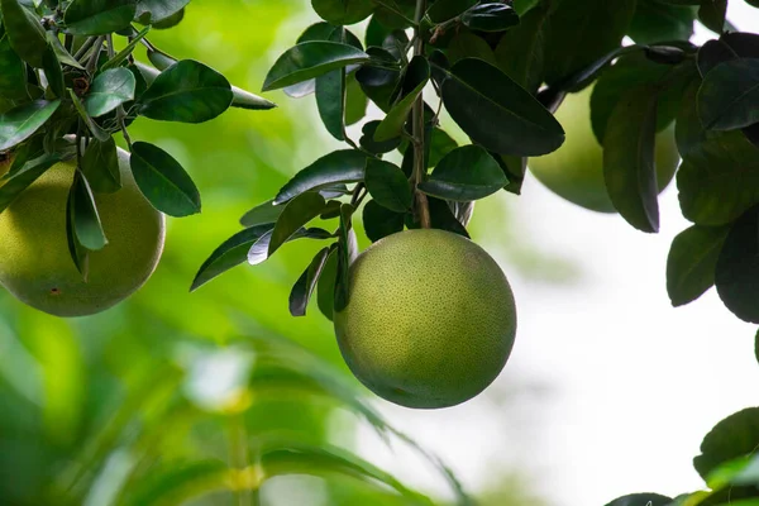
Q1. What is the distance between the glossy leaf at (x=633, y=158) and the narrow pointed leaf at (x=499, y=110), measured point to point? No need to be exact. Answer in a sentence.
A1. distance from the glossy leaf at (x=633, y=158) to the narrow pointed leaf at (x=499, y=110) is roughly 0.2 metres

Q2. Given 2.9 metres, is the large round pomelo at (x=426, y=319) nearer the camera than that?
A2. yes

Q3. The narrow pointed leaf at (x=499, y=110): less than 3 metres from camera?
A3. yes

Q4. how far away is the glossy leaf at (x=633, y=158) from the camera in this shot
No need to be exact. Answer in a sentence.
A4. The glossy leaf at (x=633, y=158) has a depth from the camera of 1.5 metres.

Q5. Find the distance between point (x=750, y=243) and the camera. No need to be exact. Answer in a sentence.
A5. Relative to the camera, point (x=750, y=243) sits at a depth of 1.4 metres.

